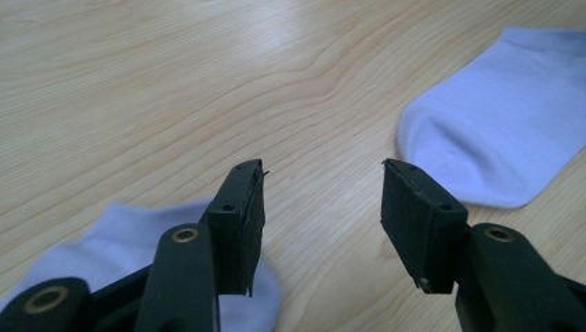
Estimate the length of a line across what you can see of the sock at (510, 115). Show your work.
Actual span: about 8.7 cm
Opposite edges: (470, 63), (556, 174)
Span in pixels = sqrt((556 - 470)^2 + (174 - 63)^2) = 140 px
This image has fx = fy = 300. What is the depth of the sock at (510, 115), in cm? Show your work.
Depth = focal length * actual span / span in pixels = 300 * 8.7 / 140 = 18.6 cm
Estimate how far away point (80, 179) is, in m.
0.159
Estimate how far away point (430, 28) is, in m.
0.223
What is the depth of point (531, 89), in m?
0.191
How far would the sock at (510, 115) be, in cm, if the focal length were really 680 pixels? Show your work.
Depth = focal length * actual span / span in pixels = 680 * 8.7 / 140 = 42.3 cm
